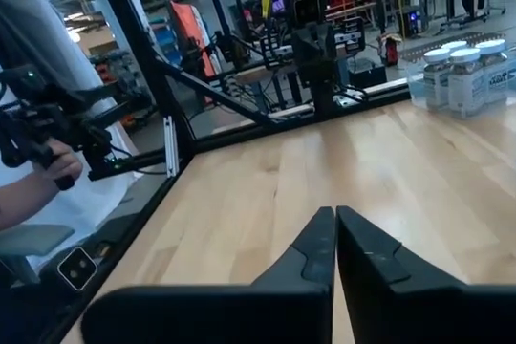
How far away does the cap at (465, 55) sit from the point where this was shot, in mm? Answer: 508
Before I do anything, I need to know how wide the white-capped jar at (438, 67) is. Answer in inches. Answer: 1.8
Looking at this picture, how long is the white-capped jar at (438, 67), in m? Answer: 0.110
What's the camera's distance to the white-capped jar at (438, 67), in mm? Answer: 568
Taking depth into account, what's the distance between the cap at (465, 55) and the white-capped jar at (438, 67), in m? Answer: 0.063
